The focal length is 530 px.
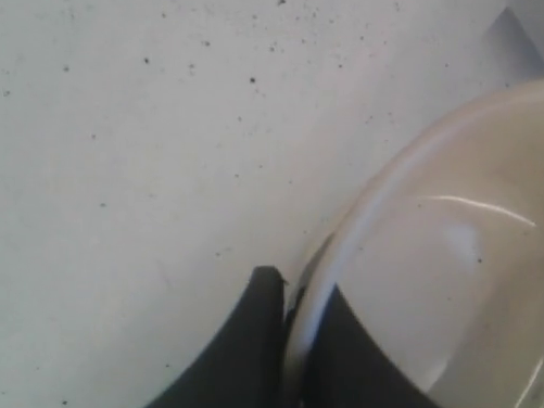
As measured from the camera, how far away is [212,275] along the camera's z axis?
158mm

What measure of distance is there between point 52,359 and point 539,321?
13.8 cm

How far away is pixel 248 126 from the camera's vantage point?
0.16 meters

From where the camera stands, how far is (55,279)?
0.481 ft

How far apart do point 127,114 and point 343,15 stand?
73 mm

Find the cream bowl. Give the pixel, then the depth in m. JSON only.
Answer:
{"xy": [497, 266], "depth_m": 0.158}

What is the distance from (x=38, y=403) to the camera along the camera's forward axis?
14.7 centimetres

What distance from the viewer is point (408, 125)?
6.80 inches

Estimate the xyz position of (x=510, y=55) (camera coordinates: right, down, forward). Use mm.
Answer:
(83, -52, 182)

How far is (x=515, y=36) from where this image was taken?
182 millimetres

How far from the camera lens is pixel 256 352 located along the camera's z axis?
3.42 inches

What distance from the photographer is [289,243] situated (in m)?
0.16

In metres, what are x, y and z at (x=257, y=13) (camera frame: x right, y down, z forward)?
(-0.004, -0.057, 0.159)

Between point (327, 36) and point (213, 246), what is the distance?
74 mm

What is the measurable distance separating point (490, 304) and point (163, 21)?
126 millimetres
